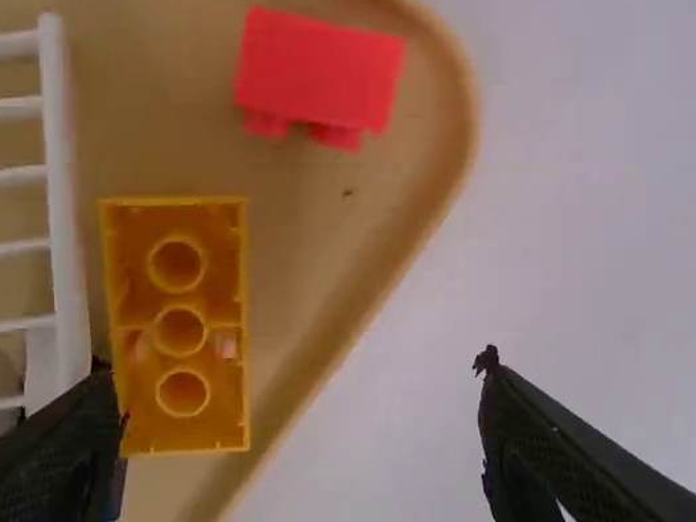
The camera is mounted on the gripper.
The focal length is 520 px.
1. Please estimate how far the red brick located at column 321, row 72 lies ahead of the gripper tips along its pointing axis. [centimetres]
The red brick located at column 321, row 72 is 3.5 centimetres ahead.
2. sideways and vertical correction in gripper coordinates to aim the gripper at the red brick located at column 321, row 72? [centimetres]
The gripper should go 0.4 centimetres to the right and 5.2 centimetres up.
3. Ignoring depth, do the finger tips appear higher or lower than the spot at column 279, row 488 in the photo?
The finger tips are higher in the photo.
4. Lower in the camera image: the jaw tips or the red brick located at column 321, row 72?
In the camera image, the jaw tips appear lower than the red brick located at column 321, row 72.
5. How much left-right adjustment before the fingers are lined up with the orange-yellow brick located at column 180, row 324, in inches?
Maybe 1.1 inches to the left.
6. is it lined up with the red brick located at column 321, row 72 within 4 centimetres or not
no
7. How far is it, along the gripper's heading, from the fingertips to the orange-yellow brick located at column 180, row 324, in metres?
Approx. 0.029 metres.
